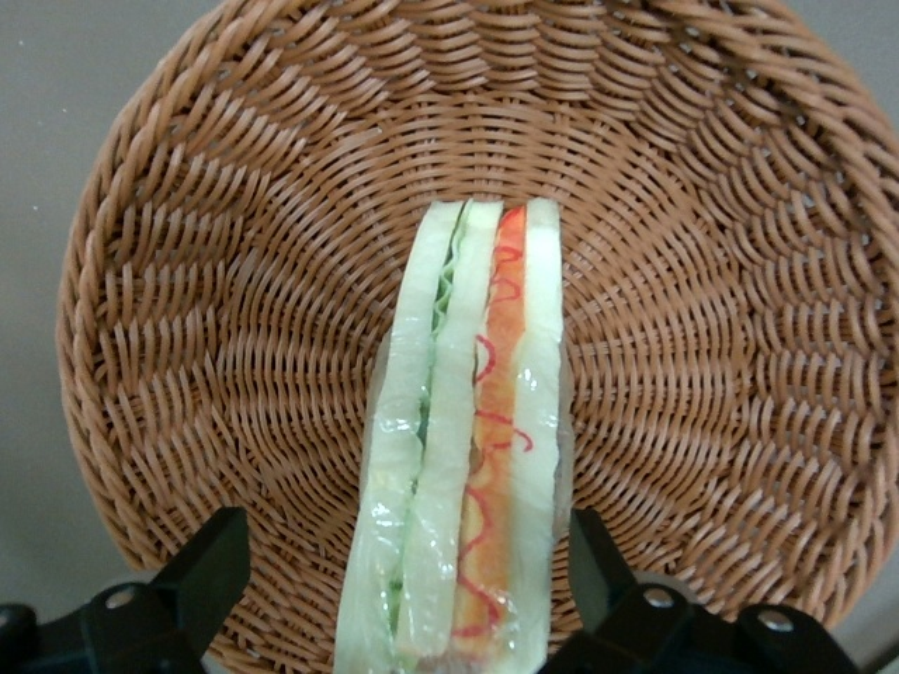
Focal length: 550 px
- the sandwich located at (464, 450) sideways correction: right by 1.5 cm
